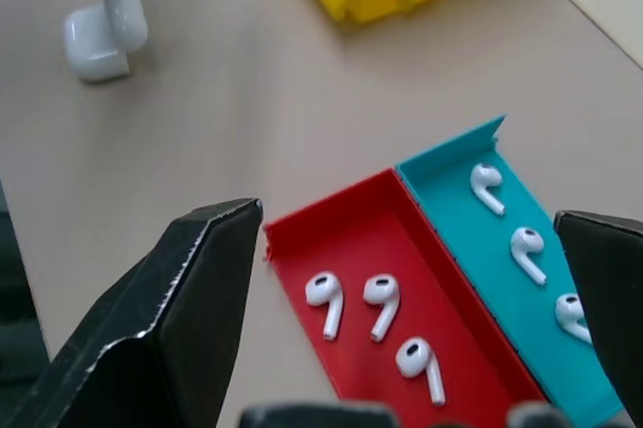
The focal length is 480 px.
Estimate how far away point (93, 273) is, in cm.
23.1
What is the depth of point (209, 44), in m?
0.305
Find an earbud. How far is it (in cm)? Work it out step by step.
Position in the image: (380, 290)
Edges: (377, 274), (388, 328)
Apparent span = sqrt((388 - 377)**2 + (328 - 274)**2) = 55 px
Actual span ~ 2.5 cm
Depth = focal length * actual span / apparent span = 480 * 2.5 / 55 = 21.8 cm
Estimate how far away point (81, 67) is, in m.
0.280
